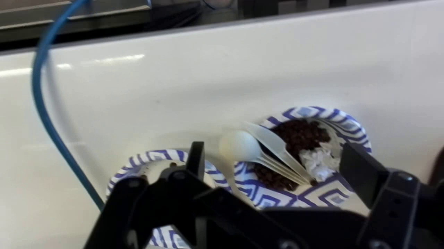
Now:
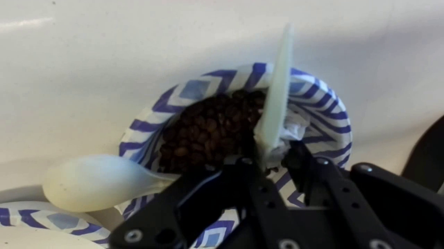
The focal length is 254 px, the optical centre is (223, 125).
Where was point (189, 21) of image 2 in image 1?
[285, 62]
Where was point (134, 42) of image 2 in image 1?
[256, 72]
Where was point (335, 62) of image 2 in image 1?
[370, 87]
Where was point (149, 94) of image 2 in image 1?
[258, 99]
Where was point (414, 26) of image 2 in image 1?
[424, 67]
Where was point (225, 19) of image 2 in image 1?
[304, 61]
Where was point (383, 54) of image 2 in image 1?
[404, 84]
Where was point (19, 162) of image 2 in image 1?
[185, 132]
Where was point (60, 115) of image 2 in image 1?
[212, 107]
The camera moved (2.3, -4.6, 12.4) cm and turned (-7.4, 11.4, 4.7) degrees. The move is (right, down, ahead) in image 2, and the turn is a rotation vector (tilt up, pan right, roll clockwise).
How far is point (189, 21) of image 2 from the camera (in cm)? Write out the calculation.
Same point in image 1: (285, 62)
Lens distortion: small
Without the rotation = (285, 62) rotated by (7.4, -11.4, -4.7) degrees = (228, 25)
Shift in x = 228 − 189 = 39 px
Pixels from centre = 228 − 223 = 5 px
Depth = (focal length × move right − pixels from centre × move ahead) ÷ shift = (254 × 2.3 − 5 × 12.4) ÷ 39 = (584.2 − 62) ÷ 39 = 522.2 ÷ 39 = 13.4 cm
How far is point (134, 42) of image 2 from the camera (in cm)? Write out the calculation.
Same point in image 1: (256, 72)
Lens distortion: small
Without the rotation = (256, 72) rotated by (7.4, -11.4, -4.7) degrees = (200, 36)
Shift in x = 200 − 134 = 66 px
Pixels from centre = 200 − 223 = -23 px
Depth = (focal length × move right − pixels from centre × move ahead) ÷ shift = (254 × 2.3 − (-23) × 12.4) ÷ 66 = (584.2 − (-285.2)) ÷ 66 = 869.4 ÷ 66 = 13.2 cm
